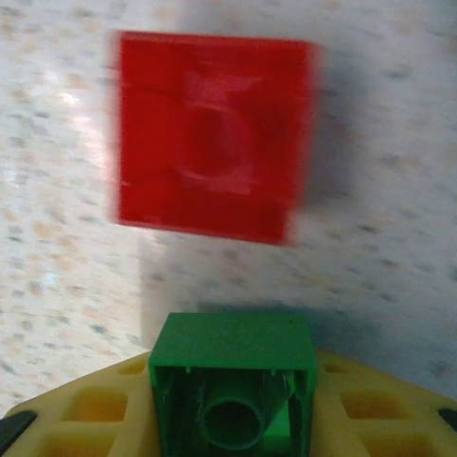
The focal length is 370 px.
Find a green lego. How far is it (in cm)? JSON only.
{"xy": [232, 382], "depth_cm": 8.0}
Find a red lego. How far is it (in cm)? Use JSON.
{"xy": [212, 138], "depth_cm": 6.1}
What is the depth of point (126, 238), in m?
0.092
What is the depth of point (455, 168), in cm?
7.6
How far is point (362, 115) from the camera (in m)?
0.077
